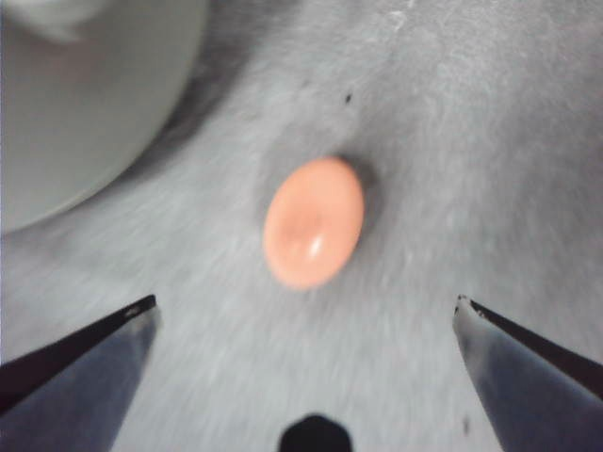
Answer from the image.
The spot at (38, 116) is 87 mm above the table.
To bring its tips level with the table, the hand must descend 80 mm.
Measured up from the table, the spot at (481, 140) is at 0 mm.
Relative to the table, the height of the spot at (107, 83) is 73 mm.
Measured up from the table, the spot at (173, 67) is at 47 mm.
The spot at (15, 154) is 83 mm above the table.
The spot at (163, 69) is 51 mm above the table.
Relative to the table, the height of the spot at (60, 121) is 79 mm.
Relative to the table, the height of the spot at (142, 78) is 59 mm.
